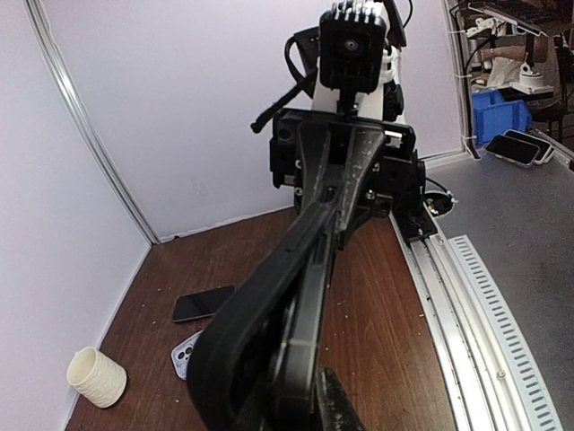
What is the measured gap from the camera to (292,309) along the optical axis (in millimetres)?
75

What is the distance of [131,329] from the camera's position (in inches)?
23.73

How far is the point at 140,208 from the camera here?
89.4 cm

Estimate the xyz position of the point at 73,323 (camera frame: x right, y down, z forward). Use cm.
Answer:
(-52.4, 23.2, 55.5)

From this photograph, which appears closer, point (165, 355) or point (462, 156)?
point (165, 355)

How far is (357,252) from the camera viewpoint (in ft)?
1.900

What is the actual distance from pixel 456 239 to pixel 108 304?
0.840m

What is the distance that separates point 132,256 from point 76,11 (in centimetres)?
75.1

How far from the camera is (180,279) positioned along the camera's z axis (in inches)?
27.53

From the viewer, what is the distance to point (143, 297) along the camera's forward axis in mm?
688

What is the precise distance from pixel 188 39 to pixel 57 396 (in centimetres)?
87.1

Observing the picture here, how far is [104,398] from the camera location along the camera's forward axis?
42.1cm

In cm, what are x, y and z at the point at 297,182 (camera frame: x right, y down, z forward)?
(0.1, -3.1, 22.0)

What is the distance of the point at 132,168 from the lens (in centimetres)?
81.3

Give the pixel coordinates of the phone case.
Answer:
[183, 354]

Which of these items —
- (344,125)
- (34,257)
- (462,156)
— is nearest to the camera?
(344,125)

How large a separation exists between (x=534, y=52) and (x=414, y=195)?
1.021 m

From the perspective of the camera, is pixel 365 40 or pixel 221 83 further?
pixel 221 83
